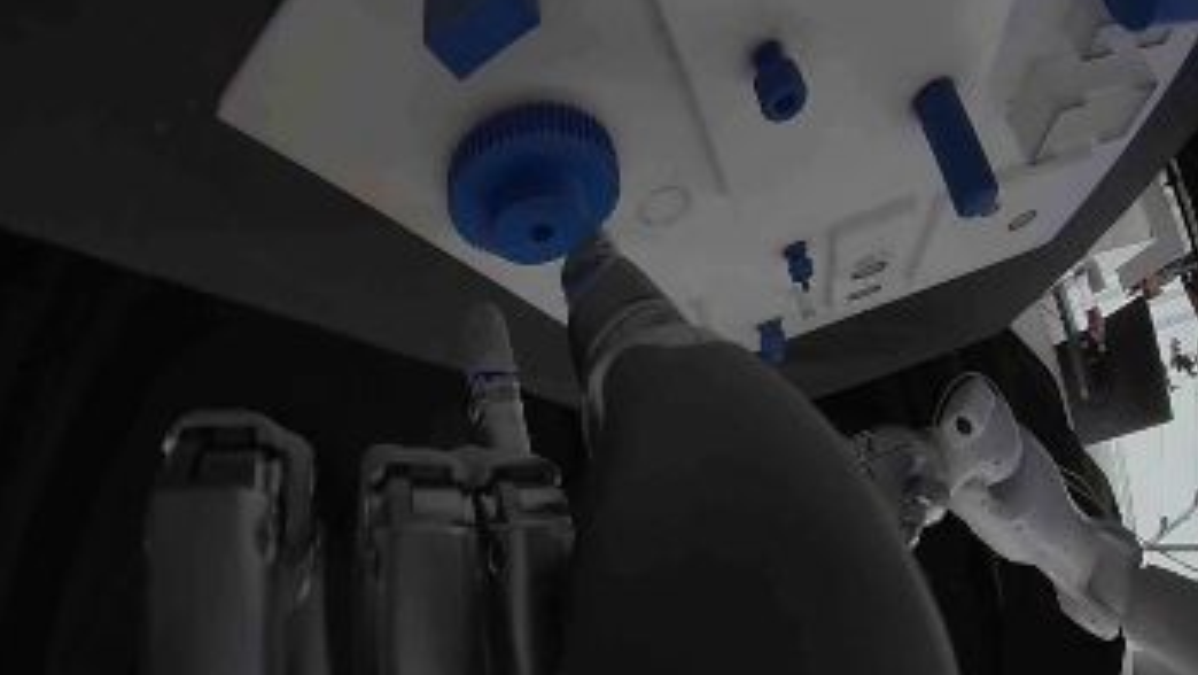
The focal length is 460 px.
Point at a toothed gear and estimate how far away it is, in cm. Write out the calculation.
Pixel: (528, 180)
Opposite edges: (533, 105), (533, 263)
Size in pixels = 263 − 105 = 158 px
Physical size ≈ 4.8 cm
Depth = focal length × physical size ÷ size in pixels = 460 × 4.8 ÷ 158 = 14.0 cm
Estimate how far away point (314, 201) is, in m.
0.15
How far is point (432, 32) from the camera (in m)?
0.08
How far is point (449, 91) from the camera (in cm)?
12.1
